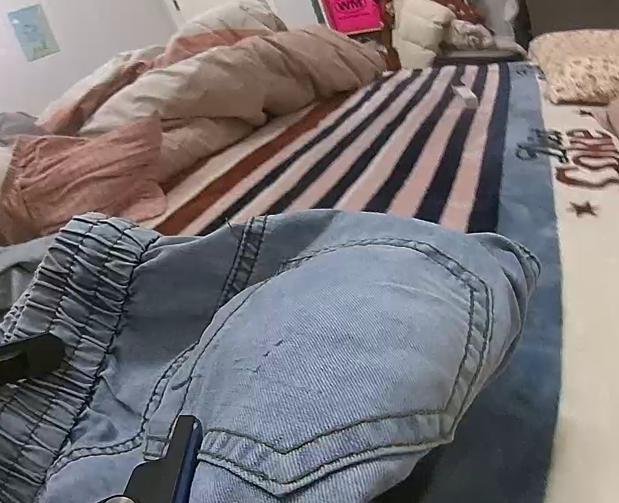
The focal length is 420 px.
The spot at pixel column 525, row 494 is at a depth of 17.5 cm.
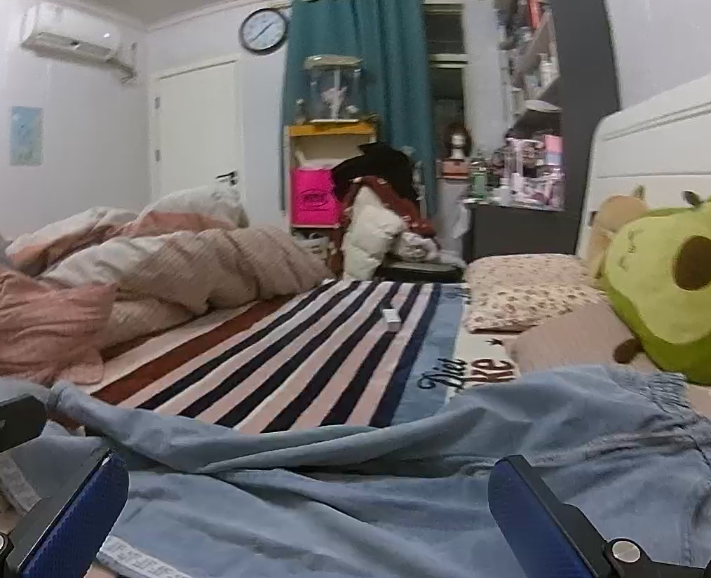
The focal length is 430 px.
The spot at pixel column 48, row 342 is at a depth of 61.2 cm.
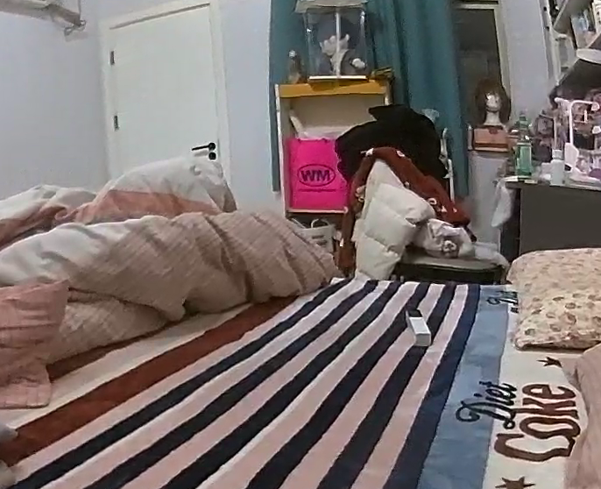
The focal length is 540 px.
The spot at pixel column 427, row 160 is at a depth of 227.5 cm.
